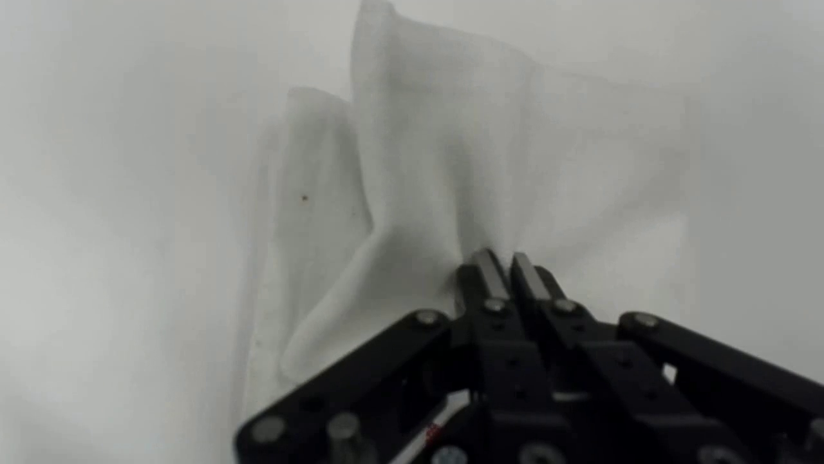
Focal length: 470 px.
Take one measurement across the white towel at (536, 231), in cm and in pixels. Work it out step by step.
Real size: about 16.7 cm
Edge pixels: (273, 202), (688, 249)
Apparent size = sqrt((688 - 273)^2 + (249 - 202)^2) = 418 px
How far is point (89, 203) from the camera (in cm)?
18.9
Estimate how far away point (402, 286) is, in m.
0.167
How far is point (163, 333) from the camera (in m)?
0.188
